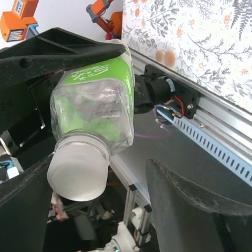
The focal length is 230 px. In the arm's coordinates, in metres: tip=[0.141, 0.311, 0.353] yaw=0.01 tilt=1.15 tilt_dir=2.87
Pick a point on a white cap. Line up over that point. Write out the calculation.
White cap: pixel (78, 175)
Spot straight below the gripper: (111, 157)
Offset right in the picture ~ 0.022 m, after correcting for the viewing angle (in raw pixels, the point is left of the landing spot)
Offset up in the picture ~ 0.018 m, after correcting for the viewing angle (in raw pixels, the point is below the landing spot)
Picture right, in the arm's axes = (cos(yaw), sin(yaw)) = (cos(0.01), sin(0.01)) = (1.000, 0.010)
Picture up, in the arm's axes = (-sin(yaw), cos(yaw)) = (-0.010, 1.000)
Move = offset right * picture right + offset up * picture up = 0.022 * (1.000, 0.010) + 0.018 * (-0.010, 1.000) = (0.022, 0.018) m
Target = tip + move = (0.141, 0.311) + (0.022, 0.018) = (0.163, 0.329) m
Length of the move = sqrt(0.022**2 + 0.018**2) = 0.028 m
Lined up before moving (within 0.02 m)? 0.028 >= 0.02, so no
